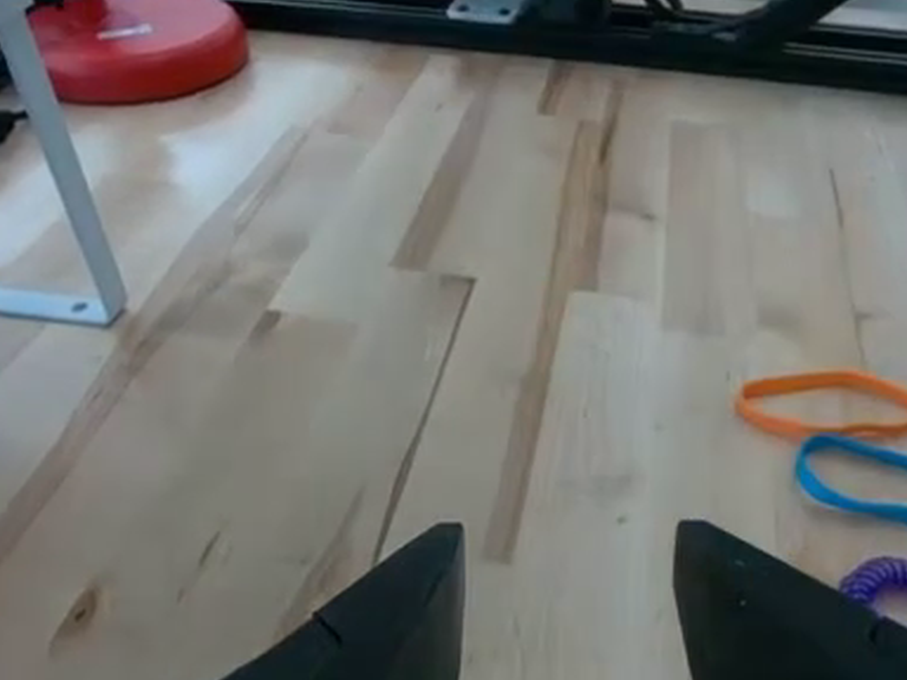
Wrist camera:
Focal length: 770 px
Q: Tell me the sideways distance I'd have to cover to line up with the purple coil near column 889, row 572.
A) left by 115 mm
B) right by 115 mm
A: B)
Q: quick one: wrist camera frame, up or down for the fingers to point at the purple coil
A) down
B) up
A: A)
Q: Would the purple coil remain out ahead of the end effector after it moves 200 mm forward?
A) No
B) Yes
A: A)
